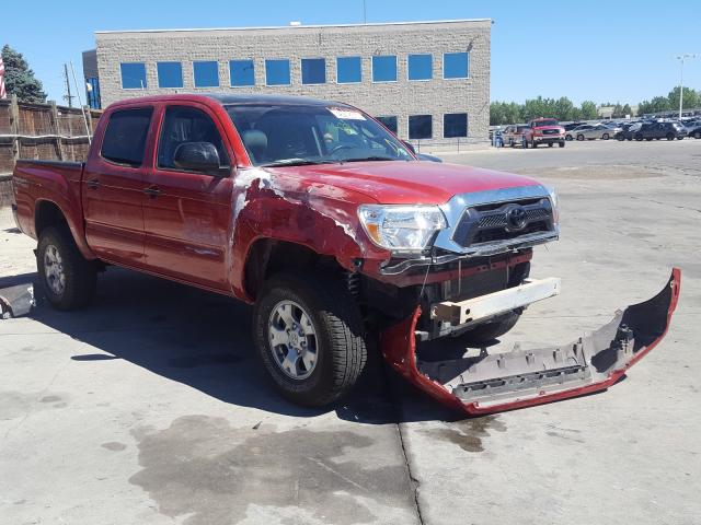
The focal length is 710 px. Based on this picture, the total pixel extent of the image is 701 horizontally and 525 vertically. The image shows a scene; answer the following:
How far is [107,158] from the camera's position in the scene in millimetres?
6352

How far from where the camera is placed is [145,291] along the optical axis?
323 inches

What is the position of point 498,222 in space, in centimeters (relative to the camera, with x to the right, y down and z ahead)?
(93, -25, 445)

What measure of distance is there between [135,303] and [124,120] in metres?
2.17

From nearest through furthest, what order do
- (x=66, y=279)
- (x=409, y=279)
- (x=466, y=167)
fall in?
1. (x=409, y=279)
2. (x=466, y=167)
3. (x=66, y=279)

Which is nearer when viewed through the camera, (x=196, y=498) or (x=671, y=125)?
(x=196, y=498)

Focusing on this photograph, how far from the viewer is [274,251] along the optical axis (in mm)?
4836

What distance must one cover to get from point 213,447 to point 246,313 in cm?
313

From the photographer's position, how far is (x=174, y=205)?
5.43 metres

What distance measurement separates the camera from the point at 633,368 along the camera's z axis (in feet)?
17.6

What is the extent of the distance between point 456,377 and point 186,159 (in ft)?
7.80

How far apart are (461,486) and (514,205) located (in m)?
1.83

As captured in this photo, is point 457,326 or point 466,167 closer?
point 457,326

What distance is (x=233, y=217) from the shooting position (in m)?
4.87

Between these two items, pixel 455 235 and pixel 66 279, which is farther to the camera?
pixel 66 279

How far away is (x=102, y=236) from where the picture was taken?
21.1ft

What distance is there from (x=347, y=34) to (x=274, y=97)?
46944 millimetres

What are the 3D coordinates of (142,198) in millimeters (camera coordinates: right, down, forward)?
(-1681, -519, 5777)

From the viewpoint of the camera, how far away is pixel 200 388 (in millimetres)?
5121

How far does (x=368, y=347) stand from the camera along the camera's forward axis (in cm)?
602

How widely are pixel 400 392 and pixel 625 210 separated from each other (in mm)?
10953

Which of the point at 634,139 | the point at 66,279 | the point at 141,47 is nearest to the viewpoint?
the point at 66,279

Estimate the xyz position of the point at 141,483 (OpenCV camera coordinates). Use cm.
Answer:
(-109, 116, 373)
